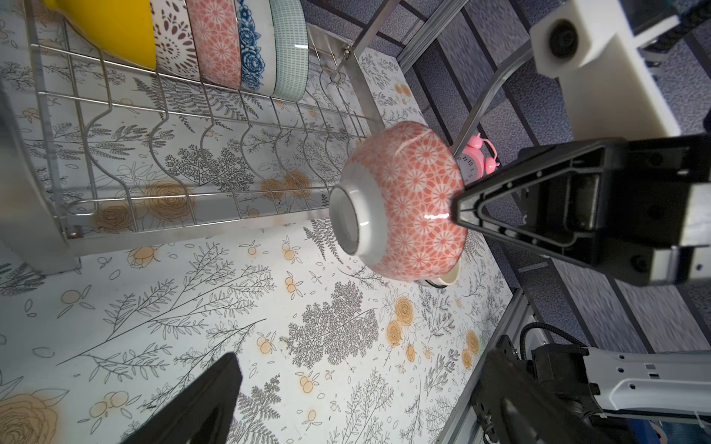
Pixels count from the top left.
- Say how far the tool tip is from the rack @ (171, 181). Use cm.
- 25.8 centimeters.
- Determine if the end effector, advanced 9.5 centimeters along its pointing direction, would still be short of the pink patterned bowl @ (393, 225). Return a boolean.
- False
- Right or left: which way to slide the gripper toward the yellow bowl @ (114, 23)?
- Left.
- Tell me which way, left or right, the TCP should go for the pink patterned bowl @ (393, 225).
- Right.
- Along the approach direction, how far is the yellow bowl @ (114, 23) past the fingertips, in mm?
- 165 millimeters.
